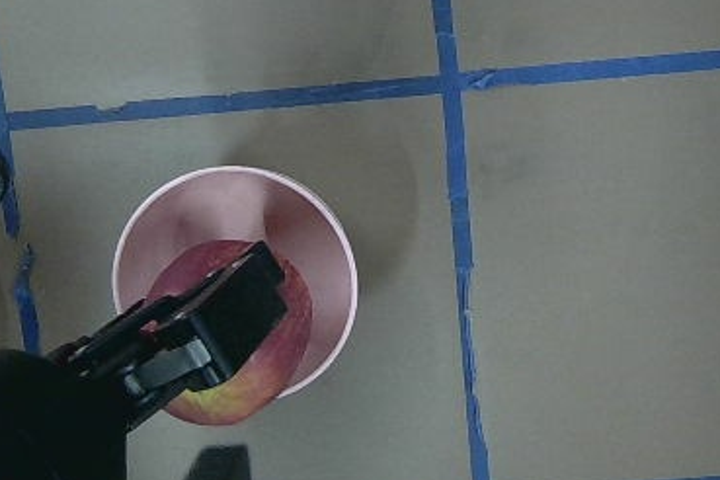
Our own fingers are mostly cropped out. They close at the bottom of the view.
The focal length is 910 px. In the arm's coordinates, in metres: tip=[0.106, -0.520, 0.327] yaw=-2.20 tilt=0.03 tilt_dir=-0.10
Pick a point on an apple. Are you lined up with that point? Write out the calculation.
Apple: pixel (252, 387)
Going straight down, the gripper lands at: (492, 196)
Error right in the picture ≈ -0.111 m
Error up in the picture ≈ -0.072 m
Picture right, in the arm's axes = (cos(yaw), sin(yaw)) = (cos(-2.20), sin(-2.20)) = (-0.589, -0.808)
Picture up, in the arm's axes = (-sin(yaw), cos(yaw)) = (0.808, -0.589)
Move = error right × picture right + error up × picture up = -0.111 × (-0.589, -0.808) + (-0.072) × (0.808, -0.589) = (0.007, 0.132) m
Target = tip + move = (0.106, -0.520) + (0.007, 0.132) = (0.113, -0.388) m
Length of the move = √(0.007² + 0.132²) = 0.132 m
Lined up (within 0.02 m)? 0.132 ≥ 0.02, so no
